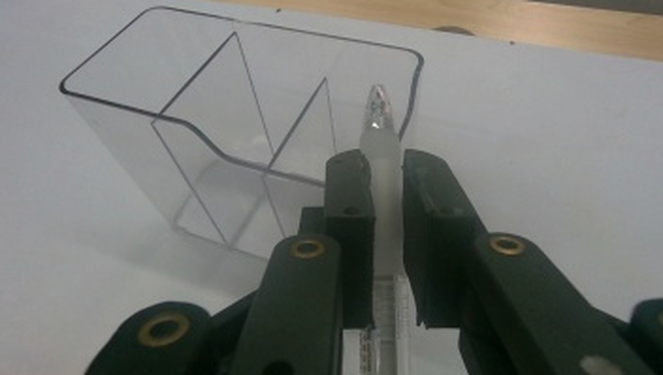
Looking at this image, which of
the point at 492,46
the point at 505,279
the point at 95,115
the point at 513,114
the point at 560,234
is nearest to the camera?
the point at 505,279

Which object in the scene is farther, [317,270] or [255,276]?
[255,276]

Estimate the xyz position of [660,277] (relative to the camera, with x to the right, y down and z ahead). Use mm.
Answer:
(165, 45, 195)

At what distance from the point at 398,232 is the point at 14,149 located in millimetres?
305

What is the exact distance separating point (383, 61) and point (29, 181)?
24.6 cm

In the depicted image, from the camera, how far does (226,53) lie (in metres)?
0.178

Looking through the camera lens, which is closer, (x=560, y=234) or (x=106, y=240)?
(x=560, y=234)

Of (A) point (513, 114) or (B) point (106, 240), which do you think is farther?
(A) point (513, 114)

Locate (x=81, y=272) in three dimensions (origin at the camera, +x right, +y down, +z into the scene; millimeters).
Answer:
(-134, 46, 227)

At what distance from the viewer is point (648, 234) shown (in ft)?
0.688

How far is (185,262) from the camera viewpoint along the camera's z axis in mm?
225

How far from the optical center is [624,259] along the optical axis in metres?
0.203

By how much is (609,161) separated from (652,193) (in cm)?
2.9

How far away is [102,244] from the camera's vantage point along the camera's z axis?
237 mm

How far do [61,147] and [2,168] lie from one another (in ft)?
0.119

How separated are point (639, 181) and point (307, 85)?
201mm

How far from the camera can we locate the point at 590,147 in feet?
0.814

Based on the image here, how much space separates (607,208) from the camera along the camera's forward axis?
22.1 centimetres

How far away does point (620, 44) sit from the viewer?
0.339m

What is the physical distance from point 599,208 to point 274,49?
19.5 cm

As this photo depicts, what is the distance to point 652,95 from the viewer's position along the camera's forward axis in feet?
0.887

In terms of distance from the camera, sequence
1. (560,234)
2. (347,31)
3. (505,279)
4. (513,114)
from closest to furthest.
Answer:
1. (505,279)
2. (560,234)
3. (513,114)
4. (347,31)

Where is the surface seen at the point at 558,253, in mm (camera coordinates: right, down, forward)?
(119, 35, 208)
